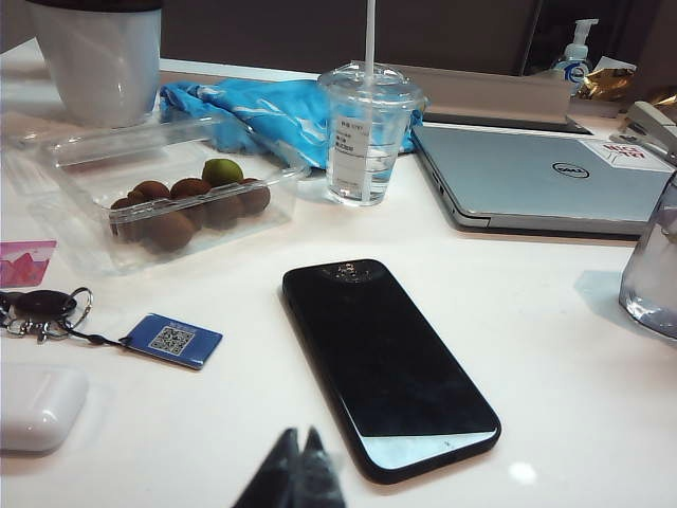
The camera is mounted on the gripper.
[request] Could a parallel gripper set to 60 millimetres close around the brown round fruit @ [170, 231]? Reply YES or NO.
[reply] YES.
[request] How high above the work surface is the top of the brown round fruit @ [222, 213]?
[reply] 43 millimetres.
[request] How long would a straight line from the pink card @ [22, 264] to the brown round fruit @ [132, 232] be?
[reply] 87 millimetres.
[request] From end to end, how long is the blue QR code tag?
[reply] 51 millimetres.
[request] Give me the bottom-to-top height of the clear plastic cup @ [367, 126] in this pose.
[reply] 112 millimetres.
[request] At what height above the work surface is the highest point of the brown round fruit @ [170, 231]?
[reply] 43 millimetres.
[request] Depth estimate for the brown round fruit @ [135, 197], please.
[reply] 371 millimetres.
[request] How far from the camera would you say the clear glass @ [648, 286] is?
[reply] 348 millimetres.
